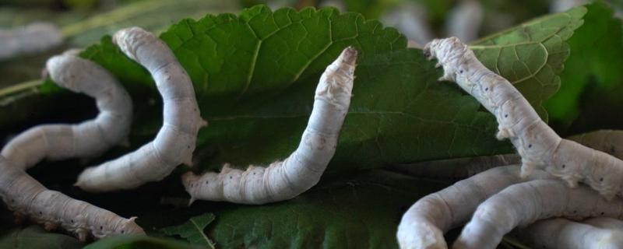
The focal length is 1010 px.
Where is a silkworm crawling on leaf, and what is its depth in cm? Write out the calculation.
Pixel: (300, 159)
Edges: (230, 201), (357, 54)
Size in the image = sqrt((357 - 230)^2 + (201 - 54)^2) = 194 px
True size ≈ 5.3 cm
Distance = focal length * true size / size in the image = 1010 * 5.3 / 194 = 27.6 cm
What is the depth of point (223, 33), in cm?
30.4
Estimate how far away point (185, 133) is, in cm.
29.6
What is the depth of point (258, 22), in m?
0.298
